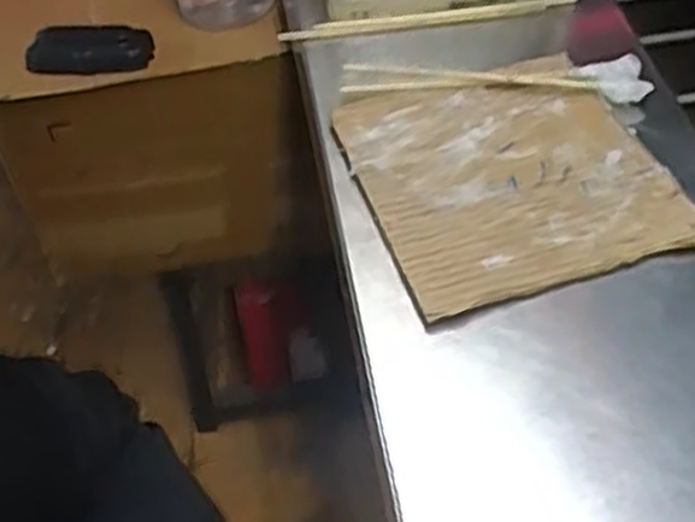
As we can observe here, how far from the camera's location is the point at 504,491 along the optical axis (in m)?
0.44

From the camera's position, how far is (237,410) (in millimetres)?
1348

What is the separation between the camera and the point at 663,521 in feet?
1.43

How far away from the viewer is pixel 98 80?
766 mm

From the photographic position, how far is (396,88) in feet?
2.00

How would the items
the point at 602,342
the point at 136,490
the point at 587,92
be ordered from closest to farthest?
the point at 136,490, the point at 602,342, the point at 587,92

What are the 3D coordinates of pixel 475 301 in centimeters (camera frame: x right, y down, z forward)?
(6.9, 2.2, 50.5)

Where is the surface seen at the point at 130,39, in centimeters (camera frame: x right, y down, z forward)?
(-19.4, -19.8, 77.7)

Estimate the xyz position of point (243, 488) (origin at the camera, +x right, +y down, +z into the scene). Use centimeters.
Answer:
(-14.9, 32.1, 128.5)

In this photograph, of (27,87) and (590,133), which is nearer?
(590,133)

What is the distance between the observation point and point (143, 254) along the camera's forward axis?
3.177 feet

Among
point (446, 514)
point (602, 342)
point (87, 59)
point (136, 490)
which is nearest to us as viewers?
point (136, 490)

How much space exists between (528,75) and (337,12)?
0.490ft

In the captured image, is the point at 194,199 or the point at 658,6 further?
the point at 194,199

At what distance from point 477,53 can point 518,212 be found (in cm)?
21.1

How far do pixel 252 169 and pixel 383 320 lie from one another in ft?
1.33

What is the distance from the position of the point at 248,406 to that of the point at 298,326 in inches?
8.16

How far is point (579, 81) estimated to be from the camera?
0.61 m

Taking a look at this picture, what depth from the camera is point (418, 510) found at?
1.429ft

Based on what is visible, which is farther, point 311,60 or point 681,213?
point 311,60

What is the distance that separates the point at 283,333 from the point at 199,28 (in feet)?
1.64

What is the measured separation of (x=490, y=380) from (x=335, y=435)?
0.86 metres

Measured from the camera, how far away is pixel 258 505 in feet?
4.13
